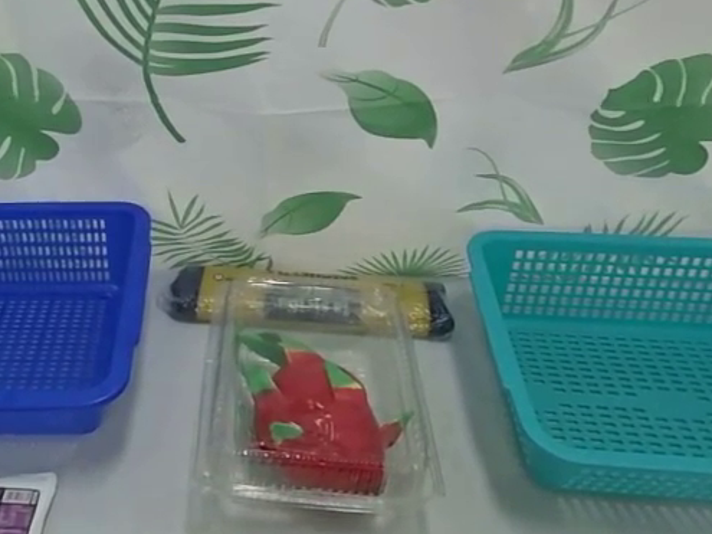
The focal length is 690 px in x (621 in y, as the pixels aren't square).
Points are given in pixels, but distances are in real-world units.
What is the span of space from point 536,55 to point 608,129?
4.51 inches

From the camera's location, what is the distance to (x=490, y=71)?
1.941 ft

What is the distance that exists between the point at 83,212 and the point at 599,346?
532 millimetres

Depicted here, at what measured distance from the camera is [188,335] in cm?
67.6

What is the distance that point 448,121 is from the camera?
2.040ft

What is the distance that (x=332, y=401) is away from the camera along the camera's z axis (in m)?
0.530

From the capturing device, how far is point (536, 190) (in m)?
0.693

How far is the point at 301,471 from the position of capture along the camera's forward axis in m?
0.518

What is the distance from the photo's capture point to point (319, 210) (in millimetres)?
689

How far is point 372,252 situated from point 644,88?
293 mm

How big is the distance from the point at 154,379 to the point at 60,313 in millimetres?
138

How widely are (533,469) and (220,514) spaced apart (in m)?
0.254

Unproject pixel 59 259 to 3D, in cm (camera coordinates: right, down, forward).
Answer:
(-31.7, -0.7, 70.8)

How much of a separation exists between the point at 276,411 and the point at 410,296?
0.788 ft

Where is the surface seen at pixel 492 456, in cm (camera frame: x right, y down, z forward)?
(10.7, 17.1, 62.1)

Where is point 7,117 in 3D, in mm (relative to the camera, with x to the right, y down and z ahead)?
(-318, -151, 585)

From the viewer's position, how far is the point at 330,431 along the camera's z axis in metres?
0.521

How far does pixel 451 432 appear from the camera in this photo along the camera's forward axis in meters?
0.638
